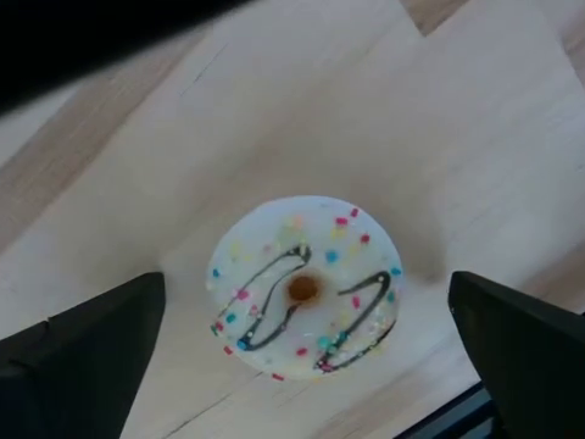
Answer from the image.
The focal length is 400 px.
Query: please estimate depth for the white donut located at (304, 289)
No need to be exact. Don't use digits.
Result: Ten centimetres.
Query: How far away from the viewer does the desk located at (455, 110) sit? No need to be exact. Don't use digits.
Result: Ten centimetres.
Query: What depth does the camera see the point at (461, 94) at? No need to be exact. Don't use digits.
Result: Ten centimetres.
Query: dist the point at (40, 284) to the point at (137, 414)? No need to be exact. Don't use digits.
Result: Five centimetres.
Query: Tell me the distance from the camera to the point at (518, 416). No need to be exact. Don't use digits.
Result: Eight centimetres.
Query: How far back from the lens is the point at (137, 414)? No need to be exact. Don't use digits.
Result: Twelve centimetres.
Query: How far does the white donut located at (304, 289) sit from the point at (518, 416)? No need to be exact. Don't use digits.
Result: Five centimetres.
